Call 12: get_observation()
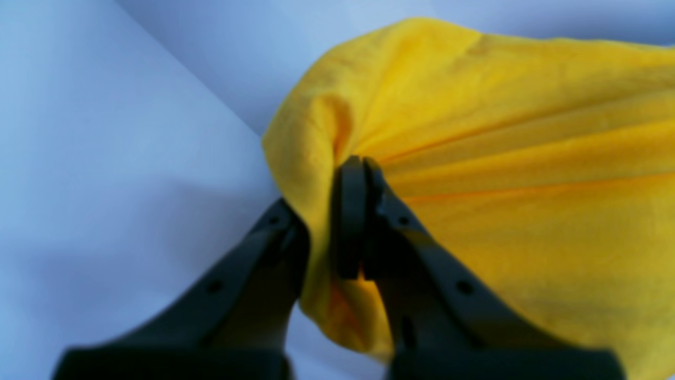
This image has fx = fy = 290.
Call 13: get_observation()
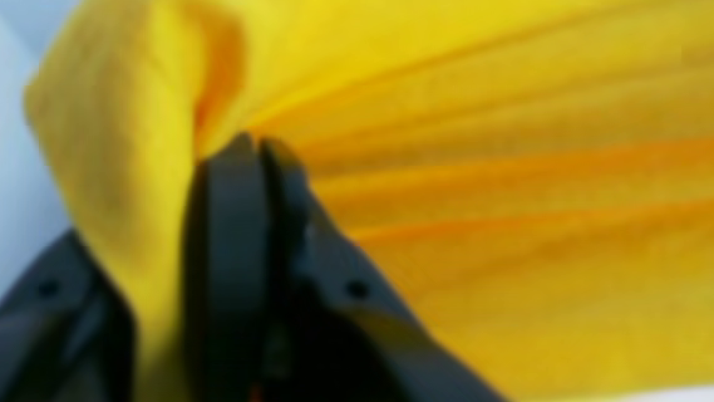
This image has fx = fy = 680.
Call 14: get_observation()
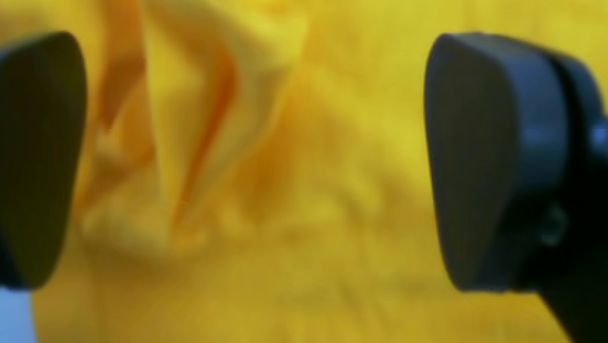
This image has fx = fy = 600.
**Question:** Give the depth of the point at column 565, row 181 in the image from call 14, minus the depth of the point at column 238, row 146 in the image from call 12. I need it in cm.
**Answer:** -58.4cm

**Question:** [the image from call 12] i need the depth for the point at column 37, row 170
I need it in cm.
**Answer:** 37.0cm

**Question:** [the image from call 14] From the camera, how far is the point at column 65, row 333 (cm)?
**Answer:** 19.9cm

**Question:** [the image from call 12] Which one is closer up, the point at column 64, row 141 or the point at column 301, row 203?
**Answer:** The point at column 301, row 203

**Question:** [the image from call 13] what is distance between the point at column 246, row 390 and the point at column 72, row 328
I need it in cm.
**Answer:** 2.8cm

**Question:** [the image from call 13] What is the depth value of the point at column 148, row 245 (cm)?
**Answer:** 9.1cm

